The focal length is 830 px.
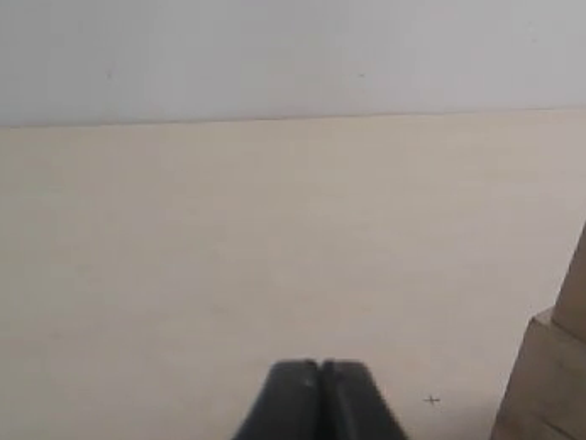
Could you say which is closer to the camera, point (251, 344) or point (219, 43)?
point (251, 344)

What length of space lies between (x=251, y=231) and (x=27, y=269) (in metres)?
0.150

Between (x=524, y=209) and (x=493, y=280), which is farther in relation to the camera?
(x=524, y=209)

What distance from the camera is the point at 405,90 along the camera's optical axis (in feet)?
2.682

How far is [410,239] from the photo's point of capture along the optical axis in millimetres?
600

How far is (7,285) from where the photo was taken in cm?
48.1

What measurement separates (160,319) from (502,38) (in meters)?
0.520

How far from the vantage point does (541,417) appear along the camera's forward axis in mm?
401

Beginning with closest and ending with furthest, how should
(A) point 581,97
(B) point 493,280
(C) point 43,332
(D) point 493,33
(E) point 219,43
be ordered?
(C) point 43,332
(B) point 493,280
(E) point 219,43
(D) point 493,33
(A) point 581,97

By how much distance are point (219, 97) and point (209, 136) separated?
1.73 inches

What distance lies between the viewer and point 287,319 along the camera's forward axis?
1.611ft

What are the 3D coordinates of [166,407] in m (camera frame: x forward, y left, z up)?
(0.414, 0.062, -0.092)

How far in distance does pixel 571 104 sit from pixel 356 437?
899 millimetres

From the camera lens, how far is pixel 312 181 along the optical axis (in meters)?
0.658

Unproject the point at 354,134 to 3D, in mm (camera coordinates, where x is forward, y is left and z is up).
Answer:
(755, -56, 78)

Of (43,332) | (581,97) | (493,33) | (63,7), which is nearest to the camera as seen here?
(43,332)

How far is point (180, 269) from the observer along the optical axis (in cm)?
52.0

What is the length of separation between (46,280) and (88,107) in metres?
0.229

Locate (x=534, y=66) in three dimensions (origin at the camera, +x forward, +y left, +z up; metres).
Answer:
(0.874, -0.256, 0.162)

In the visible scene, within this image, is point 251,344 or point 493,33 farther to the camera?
point 493,33

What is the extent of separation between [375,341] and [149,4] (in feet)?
1.087

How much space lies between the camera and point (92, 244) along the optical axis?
53.0 cm

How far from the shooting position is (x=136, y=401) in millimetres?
414
